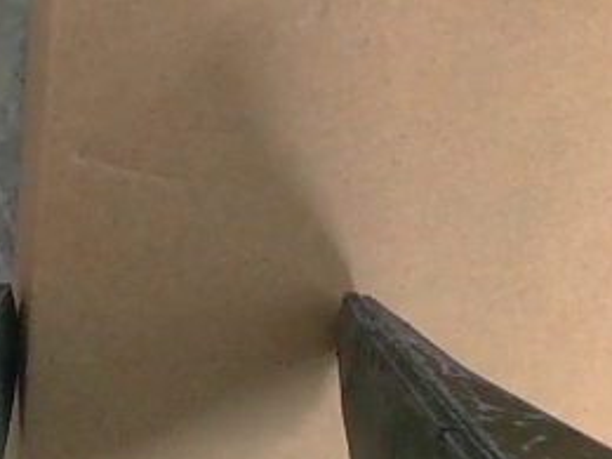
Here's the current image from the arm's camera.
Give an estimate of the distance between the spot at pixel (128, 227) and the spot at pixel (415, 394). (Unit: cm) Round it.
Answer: 5 centimetres
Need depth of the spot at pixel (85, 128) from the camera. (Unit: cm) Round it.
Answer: 13 centimetres
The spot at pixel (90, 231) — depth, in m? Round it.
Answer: 0.13 metres
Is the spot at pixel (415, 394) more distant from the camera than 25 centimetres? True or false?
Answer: false
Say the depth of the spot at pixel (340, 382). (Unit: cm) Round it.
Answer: 15 centimetres
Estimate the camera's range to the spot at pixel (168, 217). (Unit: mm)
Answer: 135 millimetres
